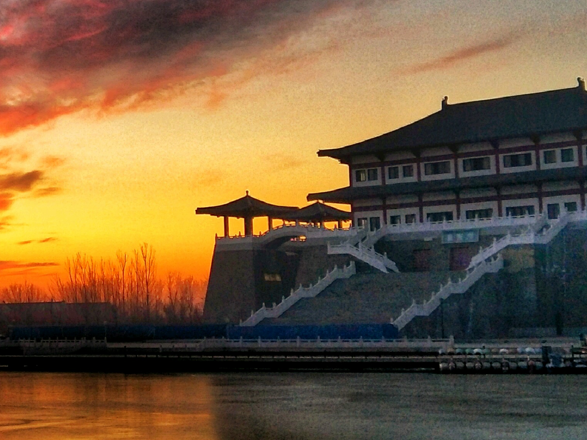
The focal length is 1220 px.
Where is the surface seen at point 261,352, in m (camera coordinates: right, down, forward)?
(-1.63, 6.26, 59.69)

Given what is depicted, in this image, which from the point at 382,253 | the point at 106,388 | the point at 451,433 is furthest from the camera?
the point at 382,253

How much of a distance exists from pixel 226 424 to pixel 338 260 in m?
45.3

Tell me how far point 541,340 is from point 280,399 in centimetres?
2769

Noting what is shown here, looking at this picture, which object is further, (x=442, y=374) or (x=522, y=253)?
(x=522, y=253)

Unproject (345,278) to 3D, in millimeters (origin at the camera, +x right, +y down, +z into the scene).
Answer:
(2783, 3307, 72189)

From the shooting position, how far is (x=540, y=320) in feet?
222

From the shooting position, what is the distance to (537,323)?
2662 inches

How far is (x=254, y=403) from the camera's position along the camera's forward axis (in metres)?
37.2

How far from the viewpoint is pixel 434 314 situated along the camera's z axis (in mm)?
65282

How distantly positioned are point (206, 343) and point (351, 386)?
2064cm

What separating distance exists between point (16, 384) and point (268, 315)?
20.5m

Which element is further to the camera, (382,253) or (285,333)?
(382,253)

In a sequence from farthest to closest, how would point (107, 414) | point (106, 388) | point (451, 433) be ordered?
point (106, 388)
point (107, 414)
point (451, 433)

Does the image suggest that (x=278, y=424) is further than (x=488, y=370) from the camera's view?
No

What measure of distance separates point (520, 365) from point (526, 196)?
2727 cm

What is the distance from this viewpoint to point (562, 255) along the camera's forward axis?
68998mm

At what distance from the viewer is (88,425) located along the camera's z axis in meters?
31.6

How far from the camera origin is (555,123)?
7546 centimetres

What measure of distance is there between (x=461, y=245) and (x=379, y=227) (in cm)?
658

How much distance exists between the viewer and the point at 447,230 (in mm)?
76831

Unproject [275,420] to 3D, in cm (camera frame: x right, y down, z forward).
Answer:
(-52, 500, 3164)

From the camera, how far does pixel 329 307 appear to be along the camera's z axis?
223ft
